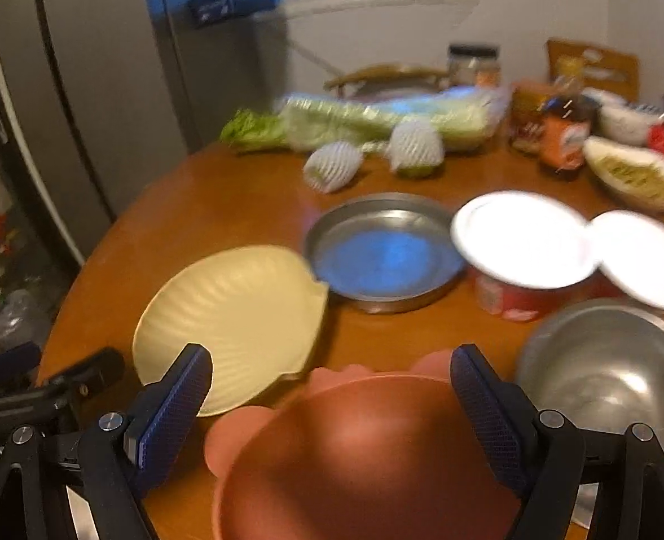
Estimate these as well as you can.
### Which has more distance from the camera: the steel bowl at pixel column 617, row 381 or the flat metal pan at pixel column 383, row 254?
the flat metal pan

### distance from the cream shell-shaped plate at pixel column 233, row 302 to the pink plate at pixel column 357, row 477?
roughly 16.7 cm

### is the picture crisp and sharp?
no, it looks rather soft and blurry overall.

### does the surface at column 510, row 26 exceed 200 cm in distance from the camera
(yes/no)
no

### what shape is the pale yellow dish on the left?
it's shaped like a scallop shell with ridges fanning across it.

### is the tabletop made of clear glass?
no, the tabletop is opaque and brown, like wood.

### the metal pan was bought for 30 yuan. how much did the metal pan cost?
30 yuan

